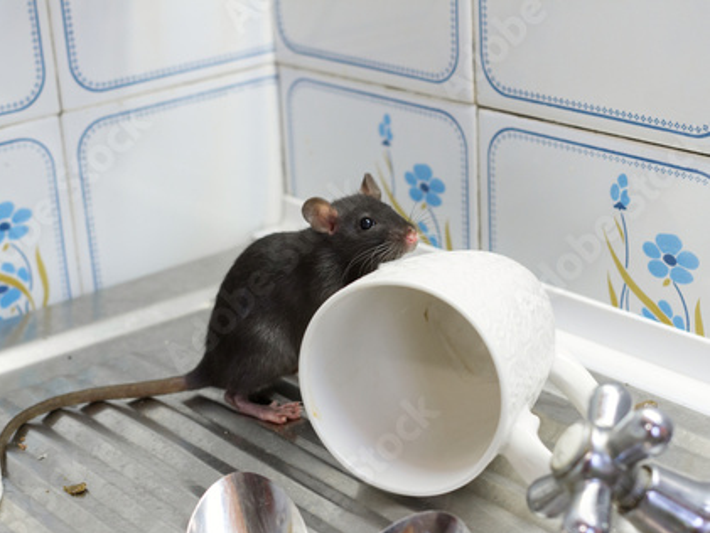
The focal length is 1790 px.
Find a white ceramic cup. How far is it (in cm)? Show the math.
Position in the image: (434, 370)
Endpoints: (306, 403), (552, 343)
Span in the image = √((552 - 306)² + (403 - 343)²) = 253 px
True span ≈ 9.7 cm
Depth = focal length · true span / span in the image = 1790 · 9.7 / 253 = 68.6 cm
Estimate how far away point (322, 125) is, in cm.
86.9
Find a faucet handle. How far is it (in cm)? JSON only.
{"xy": [597, 466], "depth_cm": 56.0}
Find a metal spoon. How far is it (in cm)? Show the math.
Position in the image: (247, 523)
Endpoints: (189, 520), (304, 525)
Span in the image = √((304 - 189)² + (525 - 520)²) = 115 px
True span ≈ 4.2 cm
Depth = focal length · true span / span in the image = 1790 · 4.2 / 115 = 65.4 cm
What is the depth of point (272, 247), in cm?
76.1
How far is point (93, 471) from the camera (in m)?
0.714
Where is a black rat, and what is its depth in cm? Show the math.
Position in the image: (268, 306)
Endpoints: (2, 468), (397, 215)
Span in the image = √((397 - 2)² + (468 - 215)²) = 469 px
True span ≈ 19.7 cm
Depth = focal length · true span / span in the image = 1790 · 19.7 / 469 = 75.2 cm
